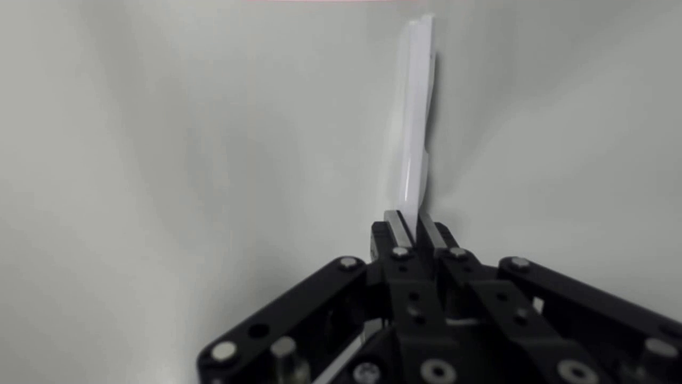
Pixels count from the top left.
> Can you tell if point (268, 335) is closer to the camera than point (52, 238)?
yep
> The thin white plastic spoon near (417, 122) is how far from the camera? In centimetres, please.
15.7 centimetres
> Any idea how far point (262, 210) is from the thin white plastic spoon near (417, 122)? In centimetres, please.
8.2 centimetres
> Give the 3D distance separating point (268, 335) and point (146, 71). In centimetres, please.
12.5 centimetres
